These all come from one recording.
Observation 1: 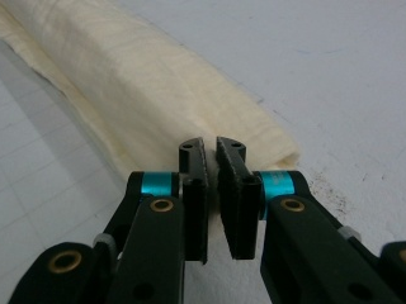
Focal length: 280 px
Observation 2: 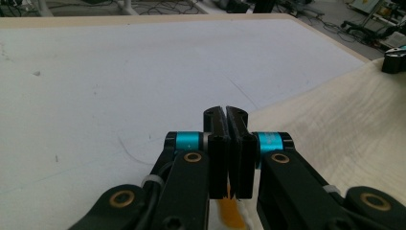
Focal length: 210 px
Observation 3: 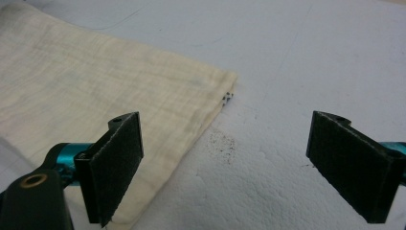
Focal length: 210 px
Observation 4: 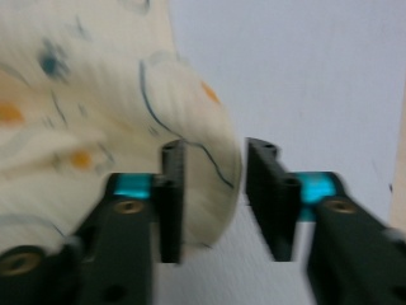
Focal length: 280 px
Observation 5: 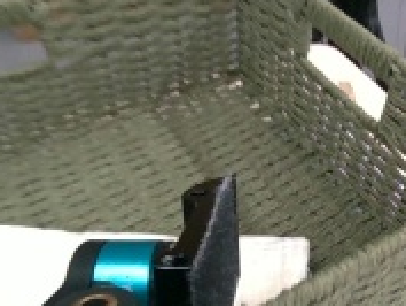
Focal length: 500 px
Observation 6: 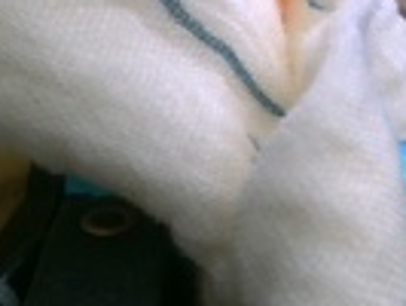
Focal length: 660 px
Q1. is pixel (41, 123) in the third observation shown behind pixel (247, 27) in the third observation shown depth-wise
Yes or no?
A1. no

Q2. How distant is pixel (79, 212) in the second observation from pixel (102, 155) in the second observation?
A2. 4.0 cm

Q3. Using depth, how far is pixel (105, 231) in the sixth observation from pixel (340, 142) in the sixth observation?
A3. 2.8 cm

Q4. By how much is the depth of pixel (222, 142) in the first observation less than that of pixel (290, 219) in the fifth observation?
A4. 21.8 cm

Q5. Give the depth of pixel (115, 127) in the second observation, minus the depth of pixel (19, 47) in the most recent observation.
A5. 10.0 cm

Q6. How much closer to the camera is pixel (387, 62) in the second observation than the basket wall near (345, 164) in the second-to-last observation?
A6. 8.1 cm

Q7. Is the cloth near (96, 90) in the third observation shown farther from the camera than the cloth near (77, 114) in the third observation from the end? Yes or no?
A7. yes

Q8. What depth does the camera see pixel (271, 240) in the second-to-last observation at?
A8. 26.8 cm

